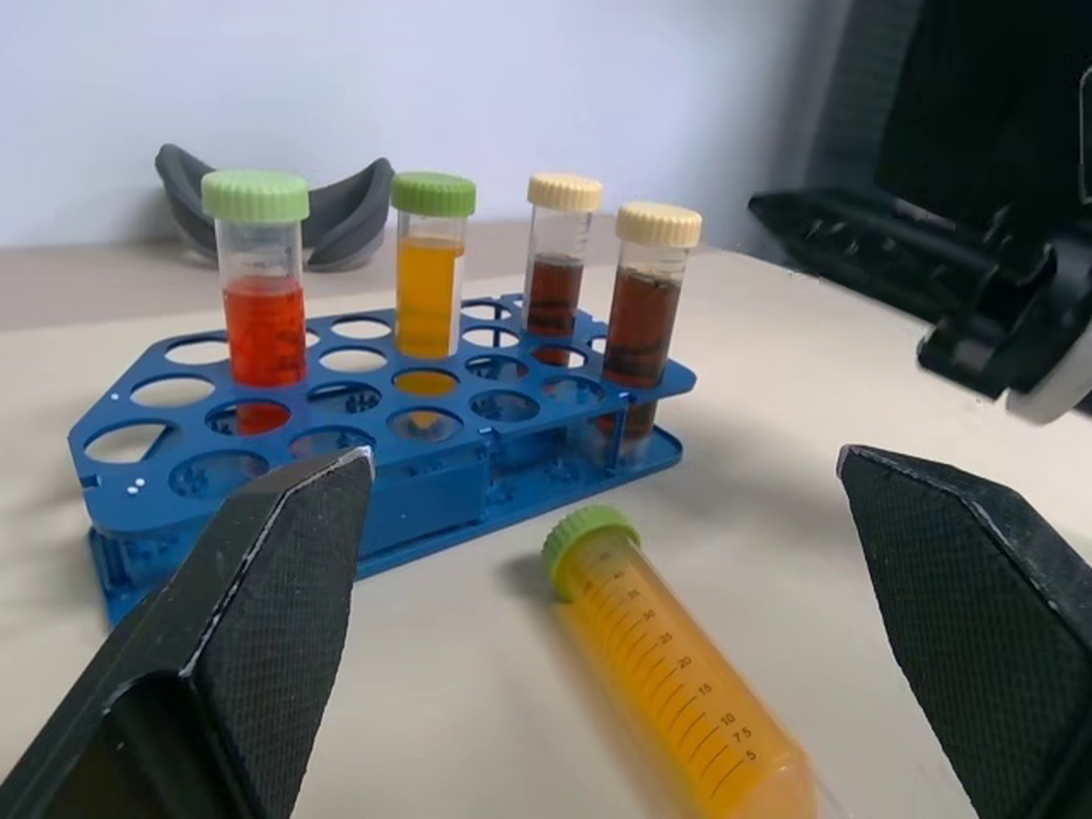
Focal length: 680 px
Were this image turned on its side clockwise, would the yellow test tube be shown above or below the green cap at x=251, y=197?
Below.
If the arm must approach the yellow test tube from the side without crossing over the green cap at x=251, y=197 in the image, should it come from the left or right?
Right.
